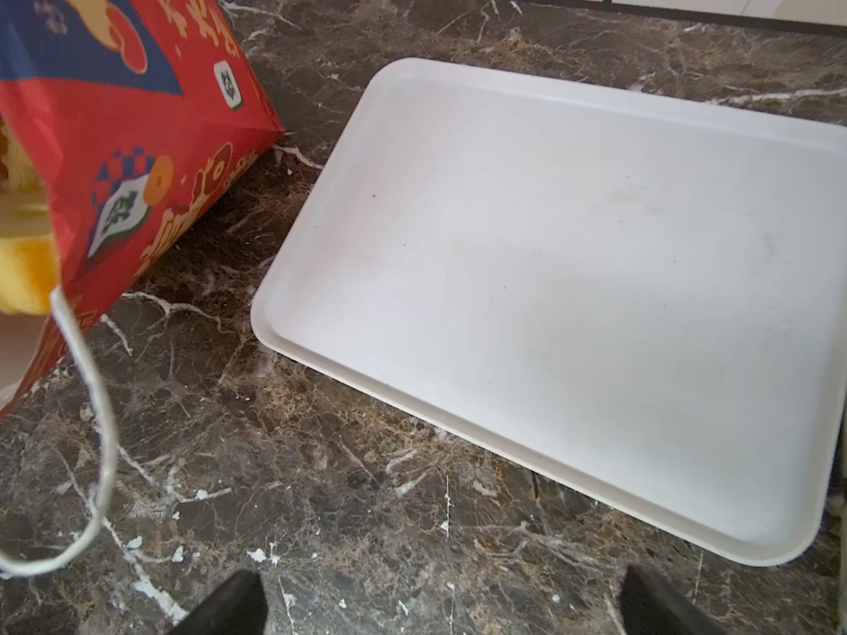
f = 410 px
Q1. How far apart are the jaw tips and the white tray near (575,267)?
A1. approx. 237 mm

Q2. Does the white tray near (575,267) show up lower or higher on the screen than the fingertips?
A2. higher

